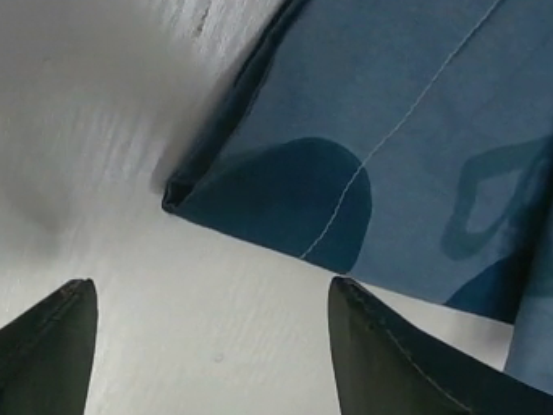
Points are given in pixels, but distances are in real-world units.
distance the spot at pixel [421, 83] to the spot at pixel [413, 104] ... 0.006 m.
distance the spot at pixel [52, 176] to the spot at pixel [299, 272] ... 0.087 m.
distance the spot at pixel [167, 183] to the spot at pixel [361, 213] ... 0.065 m.
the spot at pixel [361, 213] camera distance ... 0.189 m.
